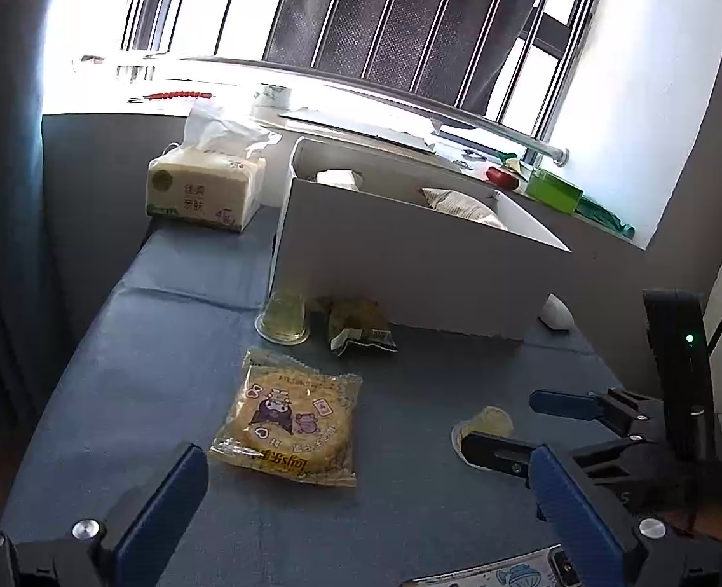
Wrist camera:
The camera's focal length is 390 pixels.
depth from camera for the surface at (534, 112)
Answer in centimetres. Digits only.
99

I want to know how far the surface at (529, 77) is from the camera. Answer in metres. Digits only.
0.92

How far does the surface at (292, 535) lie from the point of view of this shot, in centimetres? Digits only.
17

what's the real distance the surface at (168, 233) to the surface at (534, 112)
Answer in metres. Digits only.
1.04

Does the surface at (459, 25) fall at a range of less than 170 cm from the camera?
yes

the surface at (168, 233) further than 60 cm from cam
no

